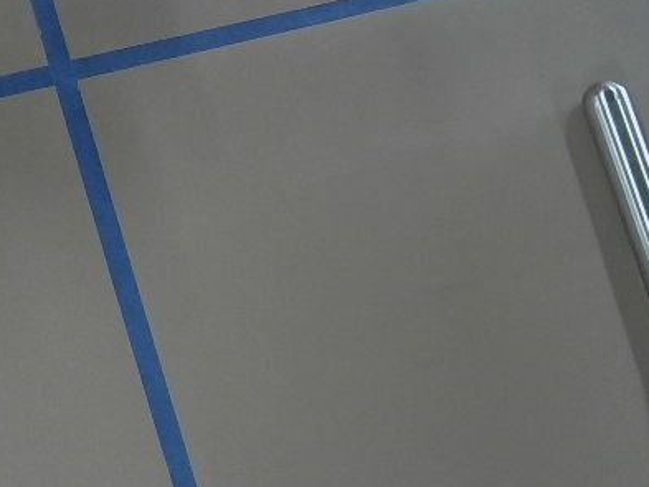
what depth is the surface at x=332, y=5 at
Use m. 0.39 metres.
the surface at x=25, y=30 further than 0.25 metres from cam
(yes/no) Yes.
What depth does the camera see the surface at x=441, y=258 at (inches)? 15 inches.
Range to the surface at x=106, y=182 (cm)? 36 centimetres.
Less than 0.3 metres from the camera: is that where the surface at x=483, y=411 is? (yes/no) No.
